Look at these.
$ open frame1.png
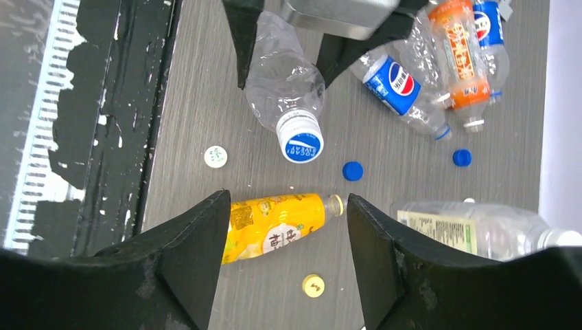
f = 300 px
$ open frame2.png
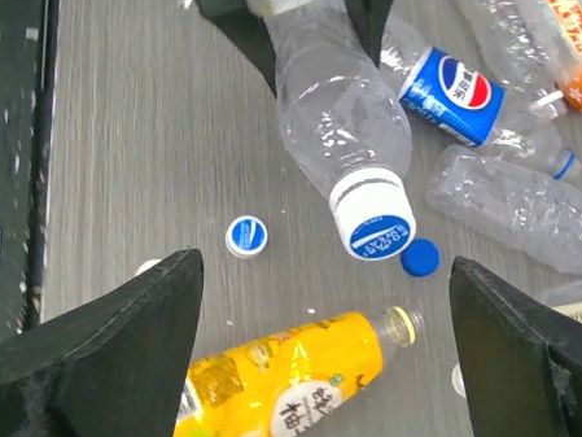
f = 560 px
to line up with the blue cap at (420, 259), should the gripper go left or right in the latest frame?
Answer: right
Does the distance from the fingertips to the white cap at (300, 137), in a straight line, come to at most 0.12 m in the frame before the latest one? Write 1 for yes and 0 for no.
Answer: 1
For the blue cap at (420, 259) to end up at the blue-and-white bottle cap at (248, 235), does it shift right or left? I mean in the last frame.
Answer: left
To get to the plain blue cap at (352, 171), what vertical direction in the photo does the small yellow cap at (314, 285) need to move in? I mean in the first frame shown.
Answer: up
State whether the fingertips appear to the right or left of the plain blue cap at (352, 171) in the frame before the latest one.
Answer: left
